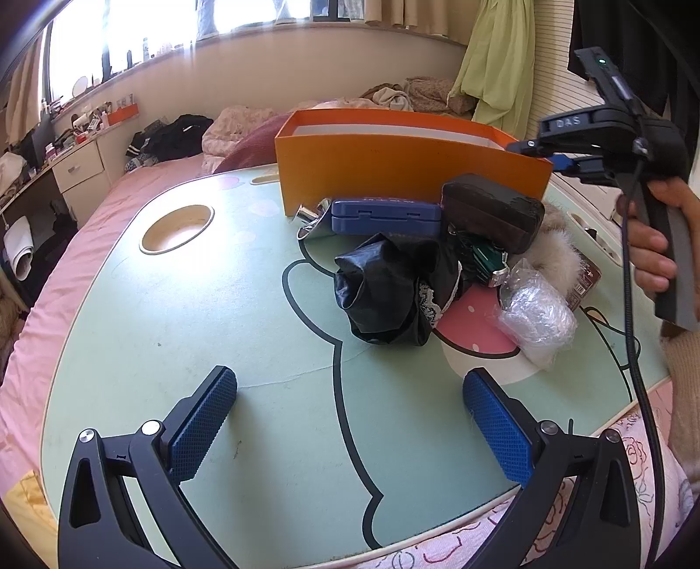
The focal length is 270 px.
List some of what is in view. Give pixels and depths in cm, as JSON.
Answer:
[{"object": "green table", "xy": [196, 315], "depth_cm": 14.6}]

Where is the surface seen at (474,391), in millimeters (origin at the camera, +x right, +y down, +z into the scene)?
(51, 38, 99)

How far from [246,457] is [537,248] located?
218mm

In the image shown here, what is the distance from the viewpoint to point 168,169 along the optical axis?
75.9cm

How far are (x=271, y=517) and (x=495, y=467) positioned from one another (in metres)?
0.093

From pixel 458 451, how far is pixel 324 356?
0.253 ft

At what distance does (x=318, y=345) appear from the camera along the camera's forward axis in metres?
0.136

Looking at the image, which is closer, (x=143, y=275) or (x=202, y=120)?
(x=143, y=275)

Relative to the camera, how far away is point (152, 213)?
8.84 inches

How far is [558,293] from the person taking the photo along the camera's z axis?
0.133 m

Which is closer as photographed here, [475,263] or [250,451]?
[250,451]

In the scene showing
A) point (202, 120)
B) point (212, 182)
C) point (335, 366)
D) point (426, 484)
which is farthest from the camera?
point (202, 120)

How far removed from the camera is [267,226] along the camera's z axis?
0.678 ft

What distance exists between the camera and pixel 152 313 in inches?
5.73

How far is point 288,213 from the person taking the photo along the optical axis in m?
0.213

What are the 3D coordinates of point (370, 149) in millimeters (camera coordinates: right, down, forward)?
(15, -107, 174)

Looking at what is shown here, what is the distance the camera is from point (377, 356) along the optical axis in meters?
0.132

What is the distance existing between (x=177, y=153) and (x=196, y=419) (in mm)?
1162
